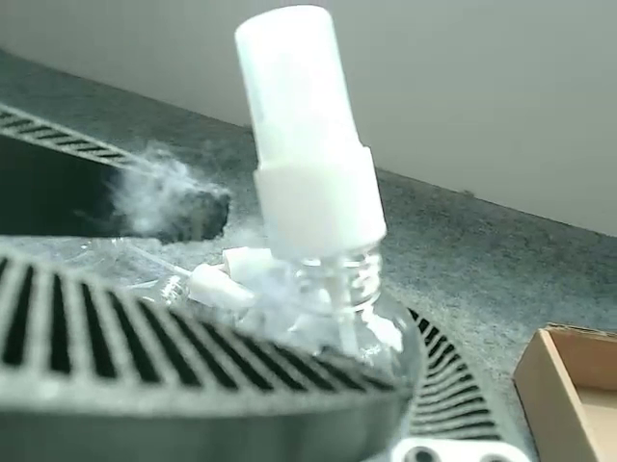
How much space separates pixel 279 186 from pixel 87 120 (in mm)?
453

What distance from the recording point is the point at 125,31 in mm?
491

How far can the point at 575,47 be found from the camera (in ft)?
1.140

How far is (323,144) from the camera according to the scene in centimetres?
7.8

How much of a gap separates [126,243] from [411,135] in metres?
0.279

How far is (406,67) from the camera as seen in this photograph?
0.402m

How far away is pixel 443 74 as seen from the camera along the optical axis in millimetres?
393

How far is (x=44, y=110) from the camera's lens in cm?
45.8

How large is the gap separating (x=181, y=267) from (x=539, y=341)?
22.2 cm

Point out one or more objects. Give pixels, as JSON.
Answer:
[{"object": "clear bottle", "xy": [375, 326]}]

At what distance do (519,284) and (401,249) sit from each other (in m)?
0.092

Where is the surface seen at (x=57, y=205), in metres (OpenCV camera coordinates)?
(-0.060, -0.006, 0.100)

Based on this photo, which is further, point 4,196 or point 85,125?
point 85,125

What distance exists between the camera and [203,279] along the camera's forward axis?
0.845 feet

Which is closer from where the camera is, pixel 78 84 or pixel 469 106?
pixel 469 106

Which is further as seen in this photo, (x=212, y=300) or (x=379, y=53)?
(x=379, y=53)

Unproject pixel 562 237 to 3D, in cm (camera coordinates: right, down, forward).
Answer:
(22.1, 0.5, 39.8)

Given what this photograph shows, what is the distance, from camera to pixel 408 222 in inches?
15.00
